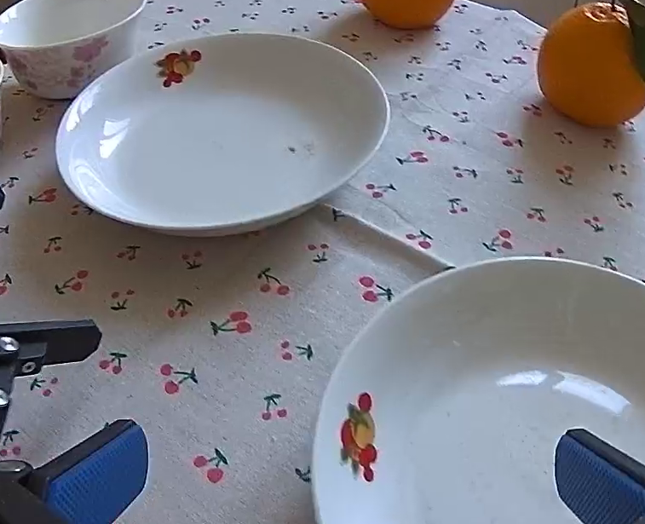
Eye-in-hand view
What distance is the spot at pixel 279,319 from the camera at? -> 283 millimetres.
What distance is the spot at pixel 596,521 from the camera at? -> 105 millimetres.
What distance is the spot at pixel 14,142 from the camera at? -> 378 millimetres.
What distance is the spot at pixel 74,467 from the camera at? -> 102 millimetres.
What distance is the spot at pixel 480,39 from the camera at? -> 459 millimetres.
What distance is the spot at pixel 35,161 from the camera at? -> 365 millimetres.
